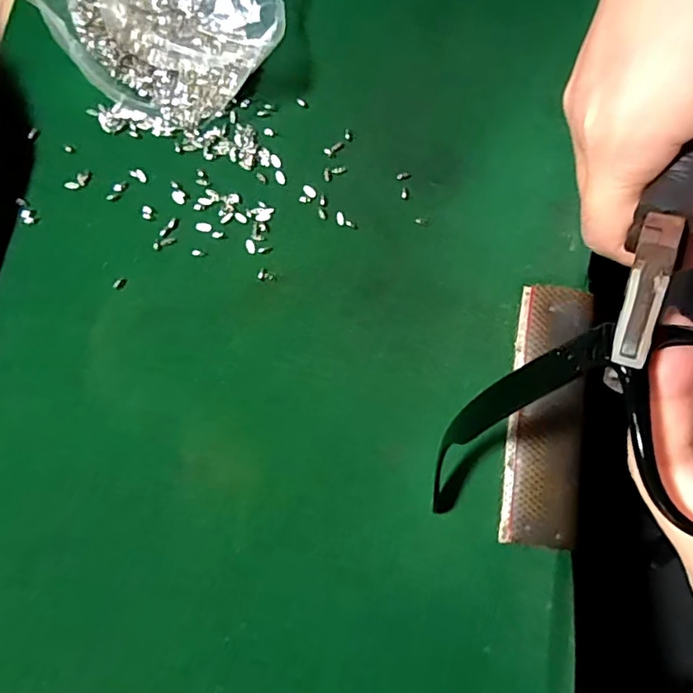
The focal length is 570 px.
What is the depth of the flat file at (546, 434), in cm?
26.8
